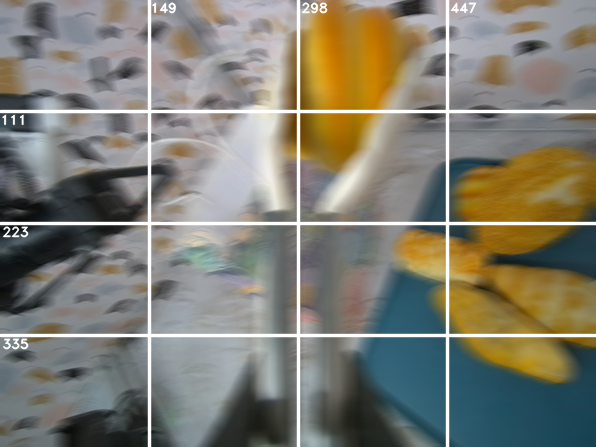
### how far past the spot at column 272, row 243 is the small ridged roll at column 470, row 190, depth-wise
Roughly 27.1 centimetres.

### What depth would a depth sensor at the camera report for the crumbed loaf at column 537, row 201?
Somewhere near 27.6 centimetres.

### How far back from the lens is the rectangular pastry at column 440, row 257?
33.0 centimetres.

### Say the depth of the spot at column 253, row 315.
Depth: 50.5 centimetres.

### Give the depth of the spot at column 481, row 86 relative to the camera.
About 43.2 centimetres.

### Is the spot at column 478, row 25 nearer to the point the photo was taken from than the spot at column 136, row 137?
yes

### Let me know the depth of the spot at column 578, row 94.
Looks like 36.8 centimetres.

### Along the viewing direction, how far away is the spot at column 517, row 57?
Depth: 37.4 centimetres.

